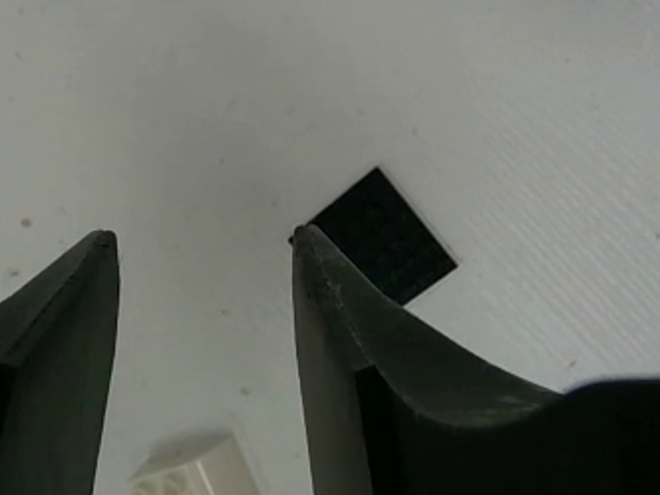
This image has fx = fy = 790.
<question>Which way would a fan aimed from the flat black square at the cream brick located at (195, 488) push the air, left or right as seen by the camera?</question>
<answer>left</answer>
<question>Is this statement false or true: the flat black square is not to the right of the cream brick located at (195, 488)?</question>
<answer>false</answer>
